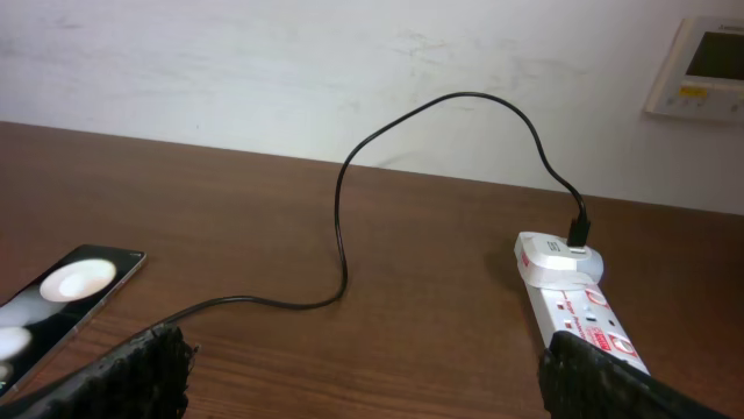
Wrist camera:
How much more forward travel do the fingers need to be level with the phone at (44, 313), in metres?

Approximately 0.165m

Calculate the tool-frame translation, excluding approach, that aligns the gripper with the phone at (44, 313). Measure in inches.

Left: 10.3in, down: 5.2in

